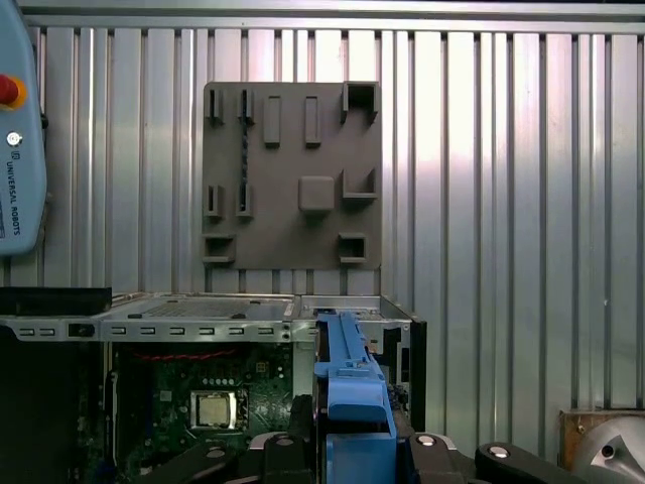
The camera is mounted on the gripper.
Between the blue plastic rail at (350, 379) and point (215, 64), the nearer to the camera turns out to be the blue plastic rail at (350, 379).
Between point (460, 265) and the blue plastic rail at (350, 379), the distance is 0.37 m.
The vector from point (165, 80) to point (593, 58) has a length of 0.51 m.
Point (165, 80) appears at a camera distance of 0.47 m.
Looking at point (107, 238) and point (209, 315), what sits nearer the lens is point (209, 315).
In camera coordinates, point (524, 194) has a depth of 0.47 m.
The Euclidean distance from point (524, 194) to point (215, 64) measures 0.40 m.
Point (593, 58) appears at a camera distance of 0.48 m.
